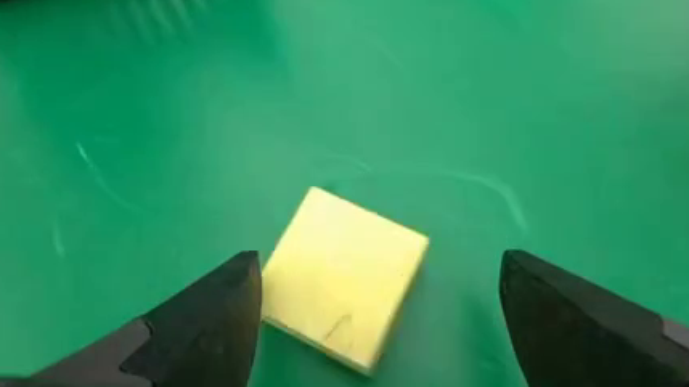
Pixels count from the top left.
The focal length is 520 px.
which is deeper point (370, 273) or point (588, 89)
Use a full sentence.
Between point (370, 273) and point (588, 89), the more distant from the lens is point (588, 89).
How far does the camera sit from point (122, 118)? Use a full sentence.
Along the camera's viewing axis, point (122, 118) is 14 cm out.
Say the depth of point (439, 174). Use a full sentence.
The camera is separated from point (439, 174) by 13 cm.
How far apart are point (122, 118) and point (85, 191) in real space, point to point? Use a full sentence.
The vector from point (122, 118) to point (85, 191) has a length of 2 cm.
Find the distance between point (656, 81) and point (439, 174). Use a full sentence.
The real-world distance between point (656, 81) and point (439, 174) is approximately 7 cm.
